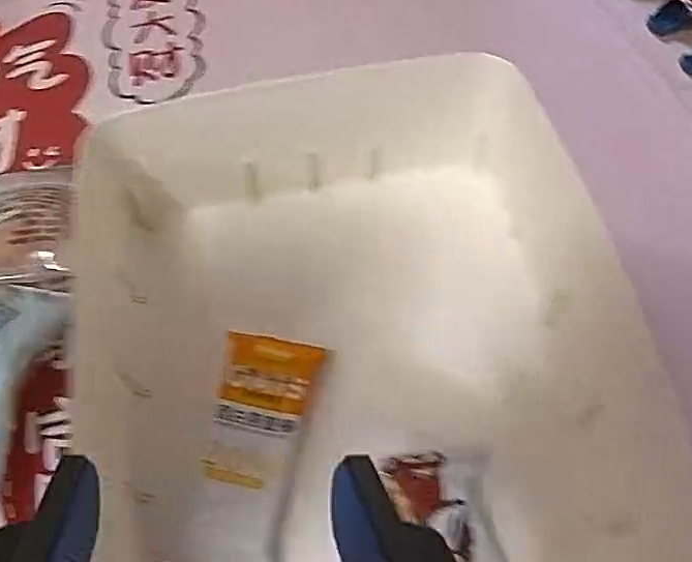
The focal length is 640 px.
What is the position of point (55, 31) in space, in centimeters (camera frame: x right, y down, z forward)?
(-26.3, -24.1, 51.8)

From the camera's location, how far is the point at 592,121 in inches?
17.11

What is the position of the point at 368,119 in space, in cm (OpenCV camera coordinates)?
(1.5, -9.3, 36.0)

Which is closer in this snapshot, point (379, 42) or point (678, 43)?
point (379, 42)

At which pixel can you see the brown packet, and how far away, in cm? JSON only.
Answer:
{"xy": [435, 493], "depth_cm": 28.8}

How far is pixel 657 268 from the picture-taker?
36.8 cm

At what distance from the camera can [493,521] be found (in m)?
0.290

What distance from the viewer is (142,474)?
0.293 metres

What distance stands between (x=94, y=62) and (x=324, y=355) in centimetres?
34.0

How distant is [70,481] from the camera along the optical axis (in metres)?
0.101

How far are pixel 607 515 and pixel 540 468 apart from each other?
0.044 m

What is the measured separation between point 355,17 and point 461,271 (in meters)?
0.261

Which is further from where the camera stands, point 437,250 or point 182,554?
point 437,250

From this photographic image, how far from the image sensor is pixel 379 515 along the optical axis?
3.99 inches

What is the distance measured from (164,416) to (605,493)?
0.763 feet

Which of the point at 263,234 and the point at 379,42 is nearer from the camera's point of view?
the point at 263,234

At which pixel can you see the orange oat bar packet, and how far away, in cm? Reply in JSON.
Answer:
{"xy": [260, 453], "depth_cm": 29.5}

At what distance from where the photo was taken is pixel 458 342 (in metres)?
0.341

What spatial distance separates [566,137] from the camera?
0.425 metres
